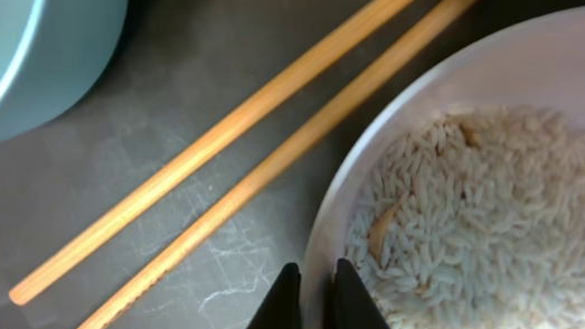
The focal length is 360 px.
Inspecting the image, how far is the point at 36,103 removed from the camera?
0.299 feet

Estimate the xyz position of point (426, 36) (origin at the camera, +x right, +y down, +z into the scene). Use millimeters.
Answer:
(40, -38, 106)

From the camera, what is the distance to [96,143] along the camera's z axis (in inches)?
4.91

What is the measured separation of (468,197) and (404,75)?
0.137 ft

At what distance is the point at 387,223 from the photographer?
108 mm

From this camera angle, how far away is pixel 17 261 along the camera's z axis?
0.134 metres

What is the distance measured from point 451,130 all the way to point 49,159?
132mm

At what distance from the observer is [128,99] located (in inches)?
4.77

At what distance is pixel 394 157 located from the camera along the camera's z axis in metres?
0.106

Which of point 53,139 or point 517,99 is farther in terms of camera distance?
point 53,139

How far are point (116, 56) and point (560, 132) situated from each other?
0.140 meters

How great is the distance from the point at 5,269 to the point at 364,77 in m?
0.144

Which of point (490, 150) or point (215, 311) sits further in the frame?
point (215, 311)

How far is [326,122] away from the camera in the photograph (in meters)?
0.115

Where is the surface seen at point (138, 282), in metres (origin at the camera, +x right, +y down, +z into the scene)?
(-0.054, 0.042, 0.130)

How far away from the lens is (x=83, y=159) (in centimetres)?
12.6

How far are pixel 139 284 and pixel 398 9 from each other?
126 millimetres

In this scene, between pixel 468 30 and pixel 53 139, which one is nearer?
pixel 468 30

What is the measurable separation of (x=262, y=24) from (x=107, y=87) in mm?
55

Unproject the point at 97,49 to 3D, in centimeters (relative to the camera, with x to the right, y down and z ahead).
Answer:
(-5.5, -3.2, 10.4)

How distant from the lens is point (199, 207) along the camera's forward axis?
124 mm
